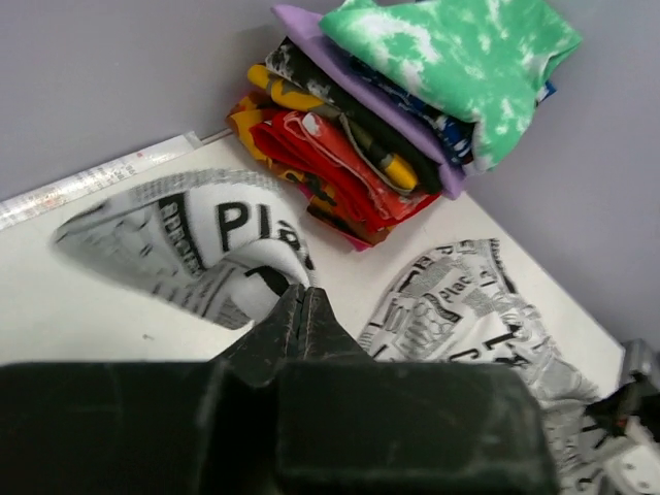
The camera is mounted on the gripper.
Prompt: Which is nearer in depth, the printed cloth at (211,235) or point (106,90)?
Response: printed cloth at (211,235)

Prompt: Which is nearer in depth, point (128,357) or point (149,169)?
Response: point (128,357)

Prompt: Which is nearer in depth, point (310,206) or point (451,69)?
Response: point (451,69)

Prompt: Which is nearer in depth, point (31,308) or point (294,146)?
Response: point (31,308)

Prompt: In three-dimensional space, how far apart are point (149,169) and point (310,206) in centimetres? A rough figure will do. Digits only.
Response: 21

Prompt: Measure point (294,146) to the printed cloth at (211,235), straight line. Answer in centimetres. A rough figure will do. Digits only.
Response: 37

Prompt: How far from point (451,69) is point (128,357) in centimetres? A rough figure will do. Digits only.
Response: 44

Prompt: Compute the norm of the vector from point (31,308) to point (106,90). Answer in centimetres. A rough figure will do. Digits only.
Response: 22

